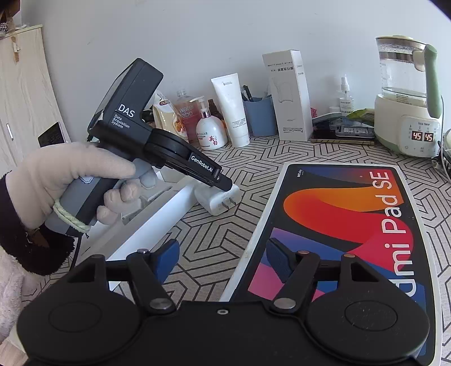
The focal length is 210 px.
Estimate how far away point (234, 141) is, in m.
0.53
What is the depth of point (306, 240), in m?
0.18
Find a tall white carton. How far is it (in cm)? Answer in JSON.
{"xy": [284, 65], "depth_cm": 37.9}
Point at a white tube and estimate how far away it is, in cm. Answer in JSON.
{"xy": [226, 85], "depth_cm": 45.7}
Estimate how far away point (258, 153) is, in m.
0.47
